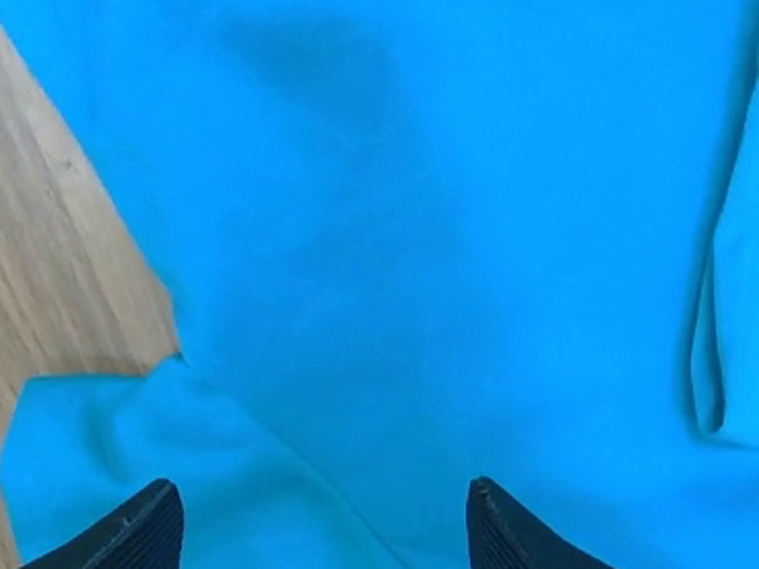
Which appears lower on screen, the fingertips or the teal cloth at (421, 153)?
The fingertips.
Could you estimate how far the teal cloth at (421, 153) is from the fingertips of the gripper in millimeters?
91 mm.
